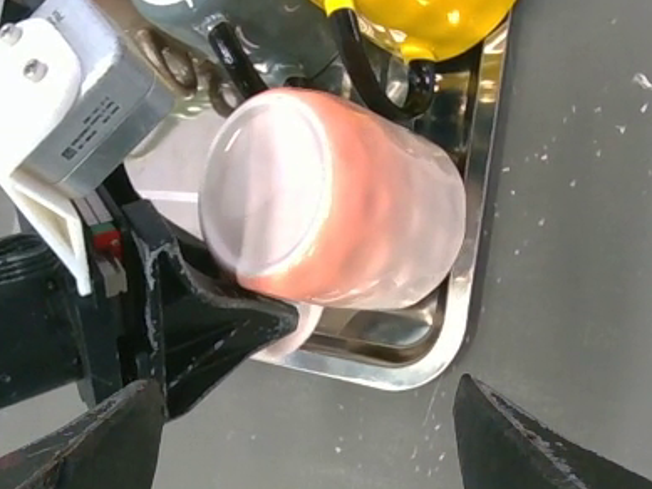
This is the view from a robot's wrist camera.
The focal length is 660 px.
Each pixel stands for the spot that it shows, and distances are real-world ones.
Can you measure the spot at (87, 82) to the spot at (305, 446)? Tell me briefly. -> 23.3 cm
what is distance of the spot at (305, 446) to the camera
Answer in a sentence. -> I'd say 34.1 cm.
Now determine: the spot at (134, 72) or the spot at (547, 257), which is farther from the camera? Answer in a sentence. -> The spot at (547, 257) is the more distant one.
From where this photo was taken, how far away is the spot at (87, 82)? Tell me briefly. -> Close to 16.9 cm.
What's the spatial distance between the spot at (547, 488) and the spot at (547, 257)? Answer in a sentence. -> It's about 21.5 cm.
